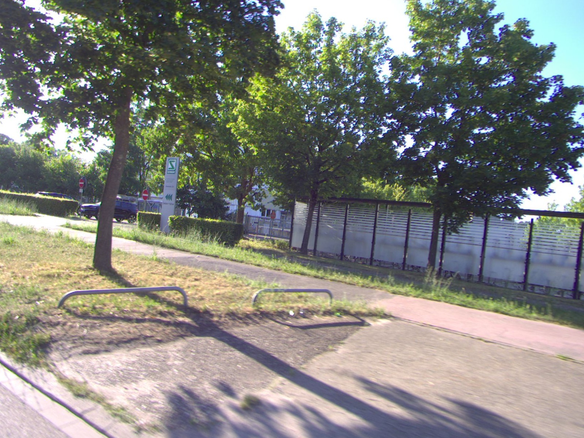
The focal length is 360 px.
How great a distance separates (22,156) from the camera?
5934cm

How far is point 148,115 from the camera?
649 centimetres

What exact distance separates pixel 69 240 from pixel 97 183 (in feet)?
143

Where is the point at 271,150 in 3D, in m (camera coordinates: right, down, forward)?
(-0.89, -2.76, 15.20)

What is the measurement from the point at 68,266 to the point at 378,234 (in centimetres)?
1291

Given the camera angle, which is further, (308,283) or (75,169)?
(75,169)

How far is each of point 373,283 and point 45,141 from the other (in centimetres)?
815

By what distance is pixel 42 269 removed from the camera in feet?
22.5

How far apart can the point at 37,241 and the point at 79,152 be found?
5.54m

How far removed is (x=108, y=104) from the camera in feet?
19.4

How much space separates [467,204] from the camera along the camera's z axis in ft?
40.2

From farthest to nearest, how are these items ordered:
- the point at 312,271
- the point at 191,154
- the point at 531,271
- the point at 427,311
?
the point at 191,154 → the point at 531,271 → the point at 312,271 → the point at 427,311

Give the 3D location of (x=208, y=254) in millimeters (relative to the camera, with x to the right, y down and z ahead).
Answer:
(-2816, 1155, 11954)

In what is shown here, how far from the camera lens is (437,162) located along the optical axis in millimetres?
12516

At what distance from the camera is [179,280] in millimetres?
7602

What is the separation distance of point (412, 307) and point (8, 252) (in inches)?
378

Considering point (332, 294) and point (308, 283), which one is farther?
point (308, 283)

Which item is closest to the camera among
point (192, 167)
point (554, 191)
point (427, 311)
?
point (427, 311)

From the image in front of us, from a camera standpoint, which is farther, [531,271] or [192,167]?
[192,167]

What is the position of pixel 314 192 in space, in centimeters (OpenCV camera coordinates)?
(100, -109, 1597)

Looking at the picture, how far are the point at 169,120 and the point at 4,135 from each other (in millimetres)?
89437

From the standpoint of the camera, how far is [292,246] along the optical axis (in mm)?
19121

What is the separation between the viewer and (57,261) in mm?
8037
